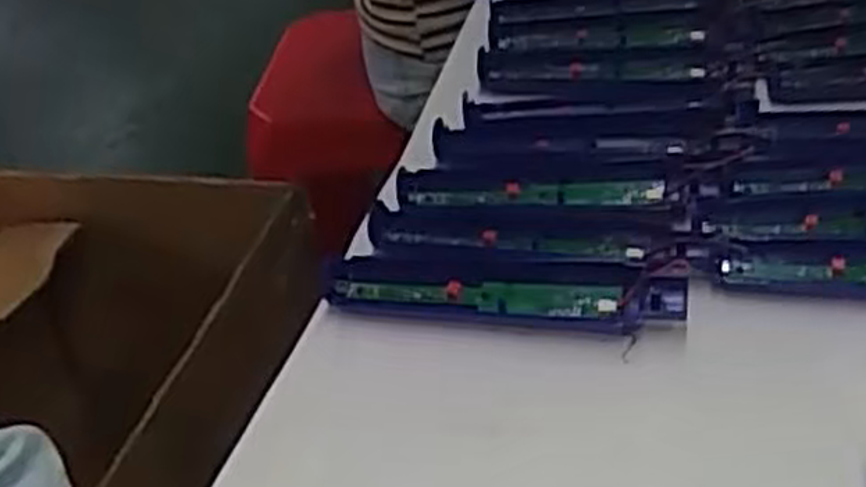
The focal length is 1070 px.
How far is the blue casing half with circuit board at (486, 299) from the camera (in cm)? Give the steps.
Opposite edges: (328, 287), (688, 301)
Actual size ~ 17.3 cm
Size in pixels = sqrt((688 - 328)**2 + (301 - 287)**2) = 360 px
Depth = focal length * actual size / size in pixels = 1070 * 17.3 / 360 = 51.4 cm
